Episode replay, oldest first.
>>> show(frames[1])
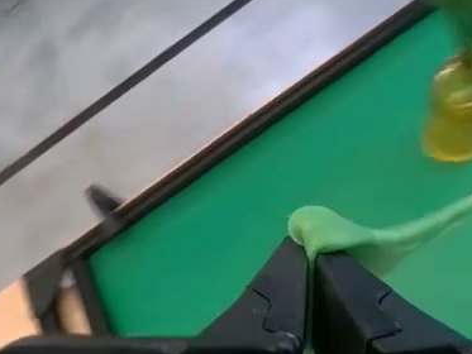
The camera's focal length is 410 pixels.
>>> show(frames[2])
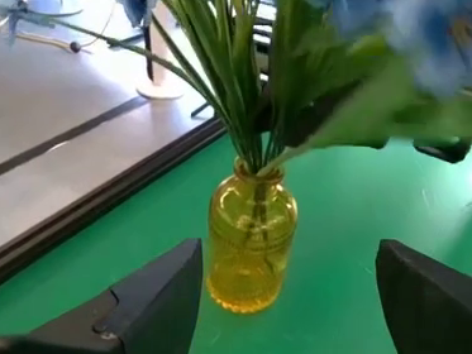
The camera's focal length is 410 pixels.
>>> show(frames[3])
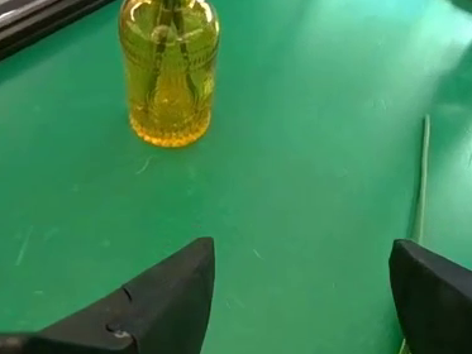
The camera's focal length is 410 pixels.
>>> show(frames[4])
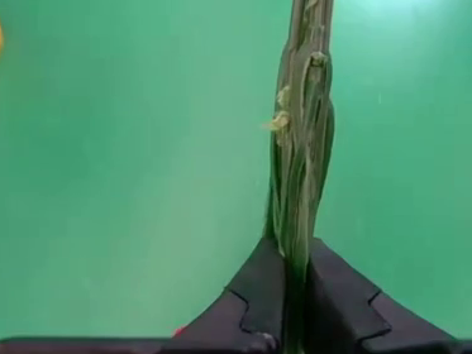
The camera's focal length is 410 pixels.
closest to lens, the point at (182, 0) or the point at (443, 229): point at (443, 229)
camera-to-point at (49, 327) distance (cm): 25
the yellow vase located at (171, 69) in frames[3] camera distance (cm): 27
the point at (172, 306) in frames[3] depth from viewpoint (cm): 8
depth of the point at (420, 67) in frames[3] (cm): 43
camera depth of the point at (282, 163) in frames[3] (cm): 33
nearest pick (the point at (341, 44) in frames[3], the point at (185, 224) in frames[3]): point at (185, 224) in frames[3]
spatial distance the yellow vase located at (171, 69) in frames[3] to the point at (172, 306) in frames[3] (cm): 21
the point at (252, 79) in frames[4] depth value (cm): 30
